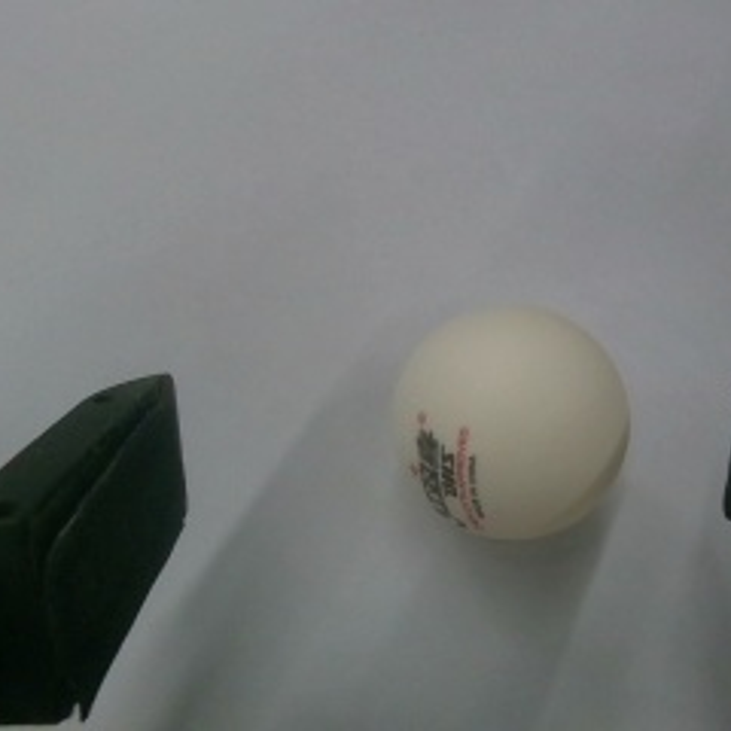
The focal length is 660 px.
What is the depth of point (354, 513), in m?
0.125
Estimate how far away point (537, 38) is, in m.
0.242
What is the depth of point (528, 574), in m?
0.120
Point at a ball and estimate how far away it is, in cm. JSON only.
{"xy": [513, 421], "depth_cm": 9.8}
